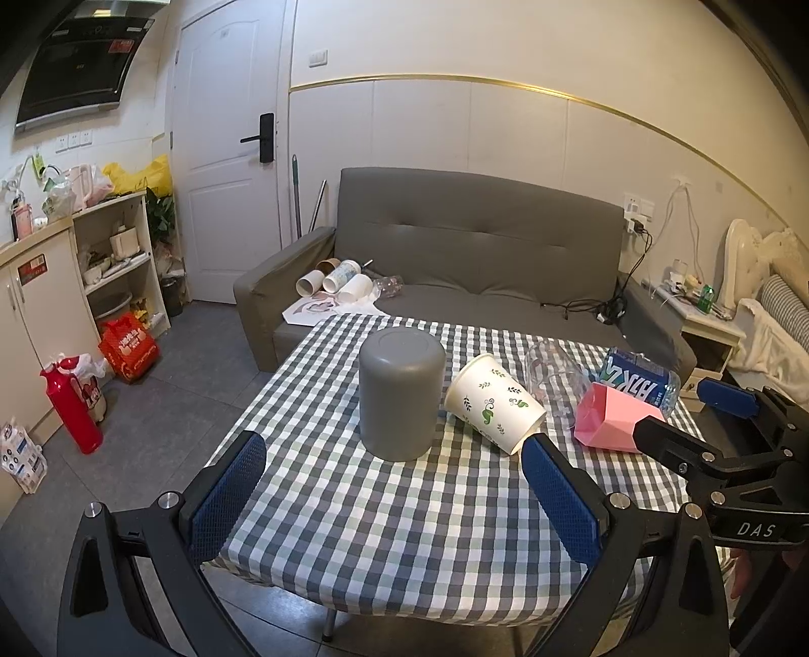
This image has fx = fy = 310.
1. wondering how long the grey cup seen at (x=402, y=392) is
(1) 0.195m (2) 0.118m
(2) 0.118m
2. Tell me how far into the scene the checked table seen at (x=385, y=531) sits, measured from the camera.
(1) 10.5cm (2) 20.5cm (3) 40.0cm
(2) 20.5cm
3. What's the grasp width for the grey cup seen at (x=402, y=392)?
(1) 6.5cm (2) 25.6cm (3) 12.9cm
(1) 6.5cm
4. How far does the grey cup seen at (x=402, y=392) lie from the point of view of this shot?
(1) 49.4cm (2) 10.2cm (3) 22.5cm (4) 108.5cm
(3) 22.5cm
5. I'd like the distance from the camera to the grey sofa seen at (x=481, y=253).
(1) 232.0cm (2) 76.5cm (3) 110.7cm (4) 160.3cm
(3) 110.7cm
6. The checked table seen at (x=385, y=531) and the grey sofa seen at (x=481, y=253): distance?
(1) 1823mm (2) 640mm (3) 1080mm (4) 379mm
(3) 1080mm
